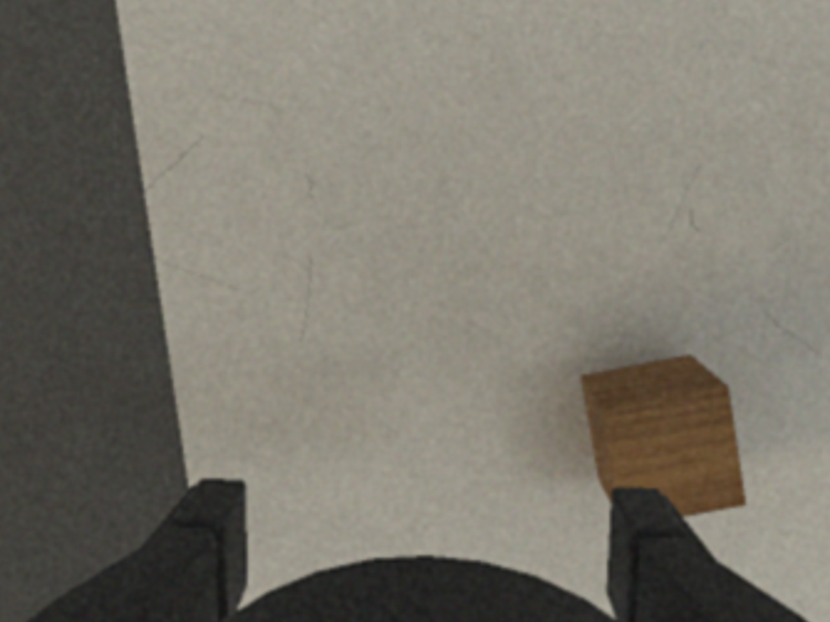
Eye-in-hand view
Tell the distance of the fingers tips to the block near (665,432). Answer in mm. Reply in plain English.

The Euclidean distance from the gripper fingertips to the block near (665,432) is 77 millimetres.

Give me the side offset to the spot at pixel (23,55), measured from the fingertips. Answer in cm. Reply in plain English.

For the fingers to line up with the spot at pixel (23,55), the hand should shift 10.8 centimetres left.

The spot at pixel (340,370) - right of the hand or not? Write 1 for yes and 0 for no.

0

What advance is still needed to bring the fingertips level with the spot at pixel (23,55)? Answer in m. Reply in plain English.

In the pointing direction, the distance still to close between the jaws and the spot at pixel (23,55) is 0.079 metres.

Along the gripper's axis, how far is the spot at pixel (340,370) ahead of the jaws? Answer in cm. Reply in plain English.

The along-axis distance from the fingertips to the spot at pixel (340,370) works out to 8.0 centimetres.

